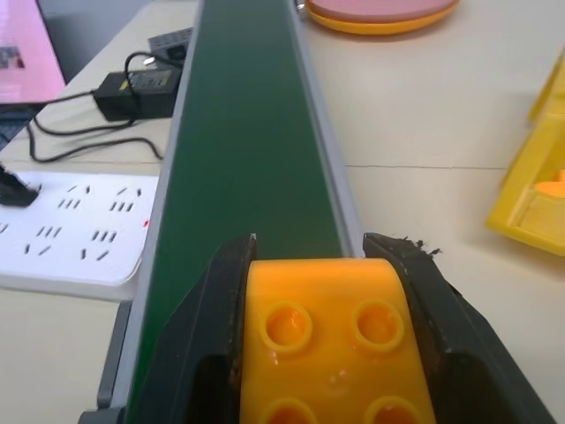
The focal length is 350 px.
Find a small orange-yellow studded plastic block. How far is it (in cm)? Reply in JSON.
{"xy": [331, 340], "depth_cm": 6.5}
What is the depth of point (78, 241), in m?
0.240
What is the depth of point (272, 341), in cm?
6.4
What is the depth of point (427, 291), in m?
0.070
